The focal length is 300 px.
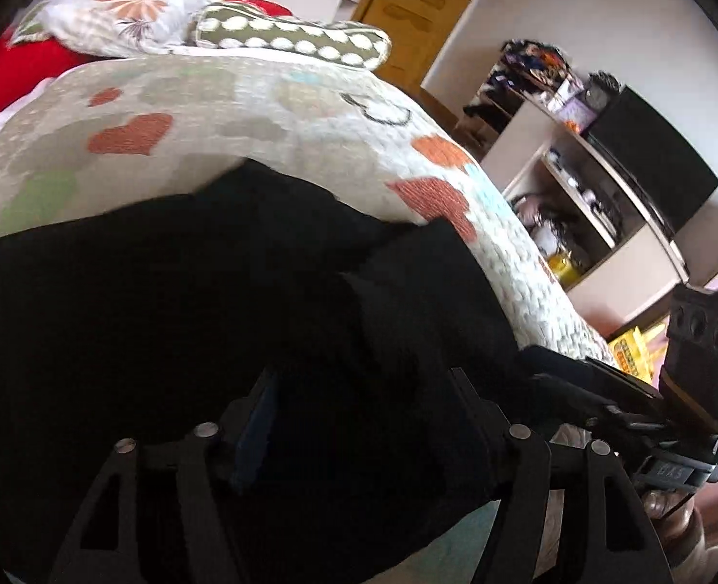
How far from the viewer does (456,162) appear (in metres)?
0.334

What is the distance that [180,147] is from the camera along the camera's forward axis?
19.5cm

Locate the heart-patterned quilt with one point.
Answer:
(250,110)

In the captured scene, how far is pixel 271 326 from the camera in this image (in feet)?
0.419

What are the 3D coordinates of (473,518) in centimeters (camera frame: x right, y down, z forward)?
(6.0, 11.9, 11.5)

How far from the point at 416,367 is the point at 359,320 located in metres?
0.036

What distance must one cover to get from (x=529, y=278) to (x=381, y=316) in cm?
20.4

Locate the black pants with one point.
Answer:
(221, 294)

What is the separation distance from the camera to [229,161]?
203 millimetres

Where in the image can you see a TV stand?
[608, 212]

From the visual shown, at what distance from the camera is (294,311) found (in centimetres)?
13.5

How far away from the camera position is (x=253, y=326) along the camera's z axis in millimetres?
124

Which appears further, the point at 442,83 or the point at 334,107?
the point at 442,83

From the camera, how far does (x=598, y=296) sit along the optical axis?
1.004 m

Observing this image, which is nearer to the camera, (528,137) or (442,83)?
(528,137)

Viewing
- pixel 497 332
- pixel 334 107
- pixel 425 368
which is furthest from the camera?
pixel 334 107

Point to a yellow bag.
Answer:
(632,347)

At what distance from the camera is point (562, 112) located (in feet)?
4.104

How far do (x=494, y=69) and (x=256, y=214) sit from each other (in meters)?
2.294

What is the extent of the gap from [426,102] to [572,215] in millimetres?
1916

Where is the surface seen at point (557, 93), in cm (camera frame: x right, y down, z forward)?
(116.6, -119.2, 117.3)
